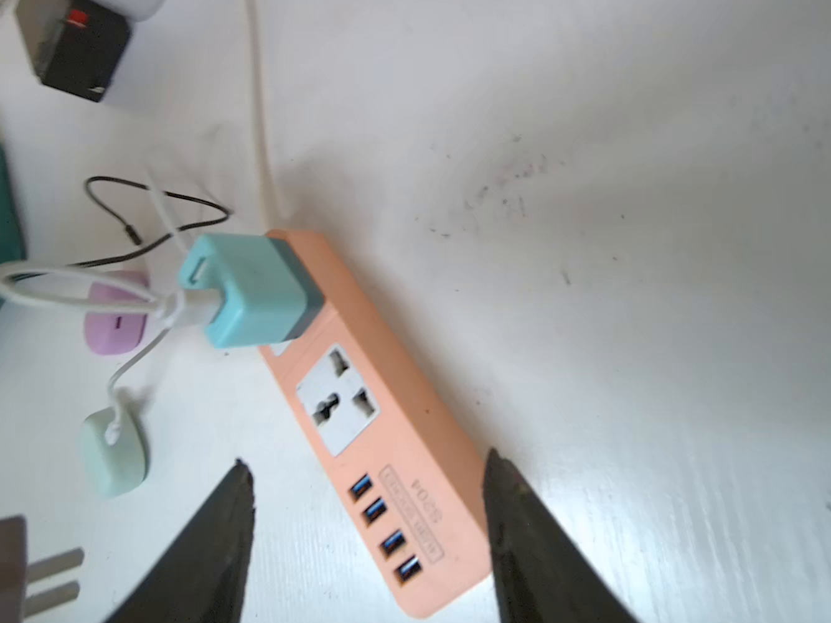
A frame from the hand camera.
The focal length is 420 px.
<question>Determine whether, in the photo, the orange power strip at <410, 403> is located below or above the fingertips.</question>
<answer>above</answer>
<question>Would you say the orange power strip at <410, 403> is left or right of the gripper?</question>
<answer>right</answer>
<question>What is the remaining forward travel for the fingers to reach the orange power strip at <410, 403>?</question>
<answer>0.063 m</answer>
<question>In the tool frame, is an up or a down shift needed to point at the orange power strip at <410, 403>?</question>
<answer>down</answer>
